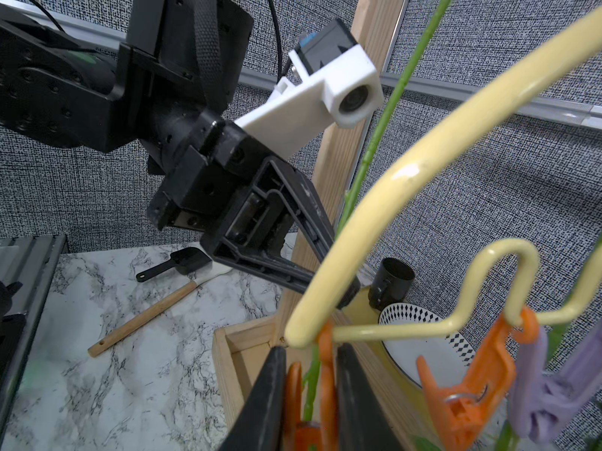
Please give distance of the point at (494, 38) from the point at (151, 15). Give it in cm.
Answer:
Estimated: 64.3 cm.
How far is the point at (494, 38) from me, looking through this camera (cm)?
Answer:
The camera is 49.6 cm from the point at (494, 38).
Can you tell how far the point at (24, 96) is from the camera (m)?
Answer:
That's 0.157 m.
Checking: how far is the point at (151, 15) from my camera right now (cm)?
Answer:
The depth is 15.7 cm.
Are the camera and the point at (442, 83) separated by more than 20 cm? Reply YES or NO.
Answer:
YES
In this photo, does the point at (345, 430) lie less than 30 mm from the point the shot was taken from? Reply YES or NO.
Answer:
NO
